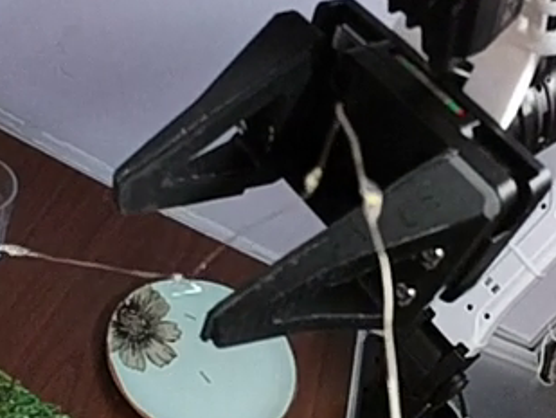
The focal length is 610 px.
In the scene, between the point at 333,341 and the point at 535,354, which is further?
the point at 535,354

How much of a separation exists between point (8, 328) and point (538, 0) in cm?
55.0

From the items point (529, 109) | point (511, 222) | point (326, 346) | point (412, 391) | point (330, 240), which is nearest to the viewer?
point (330, 240)

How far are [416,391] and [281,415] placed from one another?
133 mm

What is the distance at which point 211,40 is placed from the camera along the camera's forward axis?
2.235 ft

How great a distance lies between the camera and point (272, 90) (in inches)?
7.18

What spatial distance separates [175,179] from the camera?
18.3 centimetres

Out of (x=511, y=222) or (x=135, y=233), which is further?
(x=135, y=233)

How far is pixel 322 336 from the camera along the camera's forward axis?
703 millimetres

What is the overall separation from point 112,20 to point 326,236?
0.624 m

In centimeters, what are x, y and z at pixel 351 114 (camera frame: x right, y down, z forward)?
(2.4, -3.1, 19.3)

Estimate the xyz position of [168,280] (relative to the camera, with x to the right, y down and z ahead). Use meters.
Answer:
(-0.125, 0.080, 0.679)

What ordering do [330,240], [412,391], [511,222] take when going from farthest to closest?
[412,391], [511,222], [330,240]

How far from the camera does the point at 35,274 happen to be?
0.607 meters

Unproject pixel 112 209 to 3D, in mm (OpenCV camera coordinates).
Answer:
(-202, 2, 723)

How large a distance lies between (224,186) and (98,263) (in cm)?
48.4

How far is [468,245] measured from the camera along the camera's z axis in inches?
6.48

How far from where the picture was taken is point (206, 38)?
68.1cm

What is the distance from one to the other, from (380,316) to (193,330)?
1.531 feet

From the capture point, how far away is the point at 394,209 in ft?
0.515

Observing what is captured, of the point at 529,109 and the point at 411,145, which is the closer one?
the point at 411,145

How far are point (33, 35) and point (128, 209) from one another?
25.69 inches

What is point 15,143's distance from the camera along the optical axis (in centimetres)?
73.2
